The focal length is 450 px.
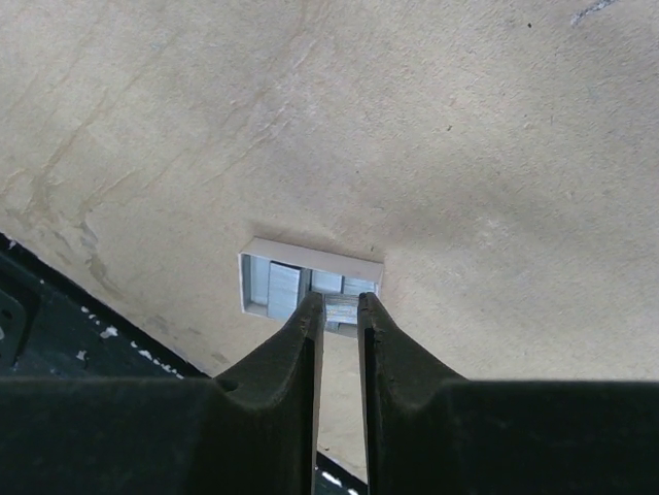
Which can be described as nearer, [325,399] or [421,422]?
[421,422]

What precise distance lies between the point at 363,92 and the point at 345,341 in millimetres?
106

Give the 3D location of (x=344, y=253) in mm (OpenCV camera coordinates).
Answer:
(6, 2, 174)

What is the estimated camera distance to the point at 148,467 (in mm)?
31

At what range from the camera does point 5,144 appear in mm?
197

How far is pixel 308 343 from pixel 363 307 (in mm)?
32

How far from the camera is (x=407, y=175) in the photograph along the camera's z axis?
152 millimetres

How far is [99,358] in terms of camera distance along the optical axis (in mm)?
250

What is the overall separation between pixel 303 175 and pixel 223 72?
1.71 inches

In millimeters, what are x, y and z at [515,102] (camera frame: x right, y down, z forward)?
(55, -43, 131)

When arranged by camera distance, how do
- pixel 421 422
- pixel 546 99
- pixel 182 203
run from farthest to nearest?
1. pixel 182 203
2. pixel 546 99
3. pixel 421 422

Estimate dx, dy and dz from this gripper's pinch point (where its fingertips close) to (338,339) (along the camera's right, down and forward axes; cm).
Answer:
(0.0, 2.3, 4.9)

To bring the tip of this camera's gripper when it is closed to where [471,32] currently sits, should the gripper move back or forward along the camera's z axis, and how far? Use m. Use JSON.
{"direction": "back", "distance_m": 0.024}

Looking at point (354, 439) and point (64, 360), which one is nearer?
point (354, 439)

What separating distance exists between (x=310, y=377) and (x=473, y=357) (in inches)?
4.31

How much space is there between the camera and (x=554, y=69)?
0.12m

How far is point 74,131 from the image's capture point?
18.3 centimetres

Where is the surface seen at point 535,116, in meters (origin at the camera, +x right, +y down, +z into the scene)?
(0.062, -0.039, 0.131)

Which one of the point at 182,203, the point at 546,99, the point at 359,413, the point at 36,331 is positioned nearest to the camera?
the point at 546,99

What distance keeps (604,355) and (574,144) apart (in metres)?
0.08

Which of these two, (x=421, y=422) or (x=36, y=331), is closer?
(x=421, y=422)

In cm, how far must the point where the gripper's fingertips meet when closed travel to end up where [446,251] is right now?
4.4

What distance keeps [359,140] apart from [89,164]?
117 mm

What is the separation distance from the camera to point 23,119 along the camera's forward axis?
0.19m

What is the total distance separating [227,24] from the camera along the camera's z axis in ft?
0.47

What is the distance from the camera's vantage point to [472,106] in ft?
0.44

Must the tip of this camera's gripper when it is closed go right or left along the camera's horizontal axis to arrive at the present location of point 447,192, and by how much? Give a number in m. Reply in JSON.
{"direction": "right", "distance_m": 0.036}
